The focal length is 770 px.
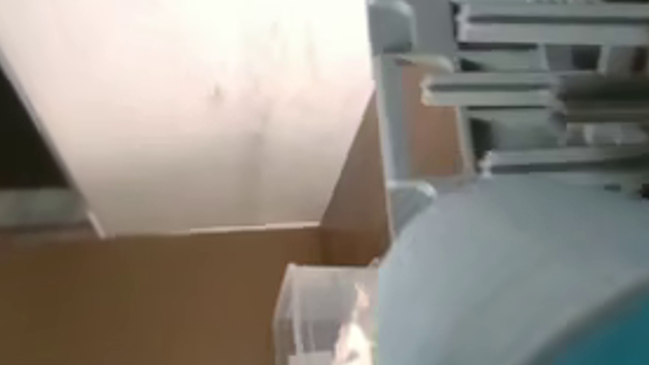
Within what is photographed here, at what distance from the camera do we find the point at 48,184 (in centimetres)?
109.6

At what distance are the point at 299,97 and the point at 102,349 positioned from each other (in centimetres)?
63.3

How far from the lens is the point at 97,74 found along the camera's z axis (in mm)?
800

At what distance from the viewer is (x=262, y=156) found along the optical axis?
3.447 ft

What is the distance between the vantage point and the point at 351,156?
104.1 centimetres

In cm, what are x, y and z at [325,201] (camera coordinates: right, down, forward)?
(0.6, 3.1, 125.1)

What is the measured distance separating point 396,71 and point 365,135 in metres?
0.558

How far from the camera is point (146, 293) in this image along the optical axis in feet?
4.319

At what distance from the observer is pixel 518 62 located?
1.217 feet

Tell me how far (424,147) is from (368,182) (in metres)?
0.580

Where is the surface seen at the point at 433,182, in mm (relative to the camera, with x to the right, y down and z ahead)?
(52, 0, 351)

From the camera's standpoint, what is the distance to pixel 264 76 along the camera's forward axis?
83.3 cm

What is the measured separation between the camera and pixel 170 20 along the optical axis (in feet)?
2.350

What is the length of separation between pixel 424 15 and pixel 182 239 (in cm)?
103.3

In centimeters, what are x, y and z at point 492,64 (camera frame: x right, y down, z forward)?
(8.4, -5.8, 37.3)

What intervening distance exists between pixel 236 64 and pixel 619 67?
0.535 meters

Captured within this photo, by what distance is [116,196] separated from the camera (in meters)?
1.149

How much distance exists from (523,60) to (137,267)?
1063 millimetres
